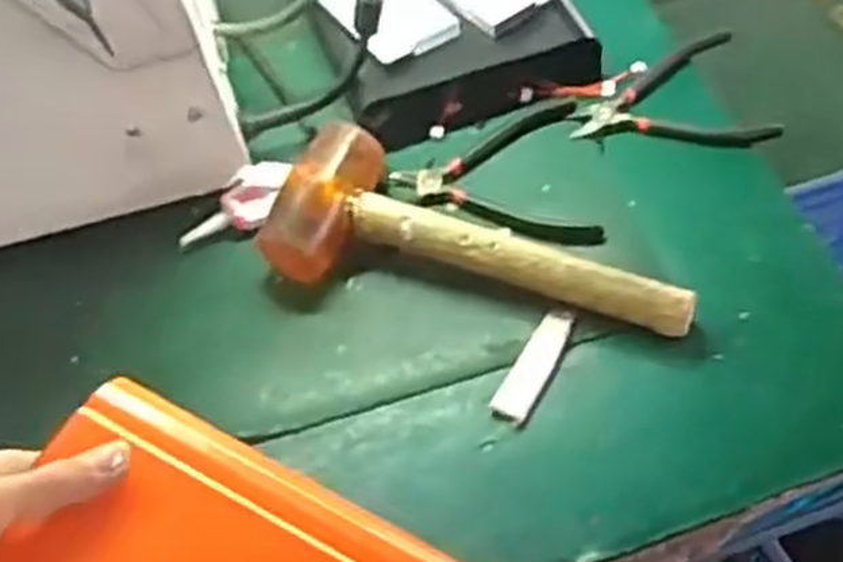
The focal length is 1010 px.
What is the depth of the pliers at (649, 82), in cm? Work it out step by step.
Opposite edges: (578, 123), (730, 38)
Actual span across the view ≈ 12.8 cm
Span in the image = √((730 − 578)² + (123 − 38)²) = 174 px
Distance = focal length × actual span / span in the image = 1010 × 12.8 / 174 = 74.3 cm
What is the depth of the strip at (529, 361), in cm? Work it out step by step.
Opposite edges: (569, 311), (502, 420)
Actual span across the view ≈ 7.9 cm
Span in the image = √((569 − 502)² + (420 − 311)²) = 128 px
Distance = focal length × actual span / span in the image = 1010 × 7.9 / 128 = 62.3 cm
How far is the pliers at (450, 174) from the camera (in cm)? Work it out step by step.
Opposite edges: (385, 181), (605, 239)
Actual span across the view ≈ 16.1 cm
Span in the image = √((605 − 385)² + (239 − 181)²) = 228 px
Distance = focal length × actual span / span in the image = 1010 × 16.1 / 228 = 71.3 cm
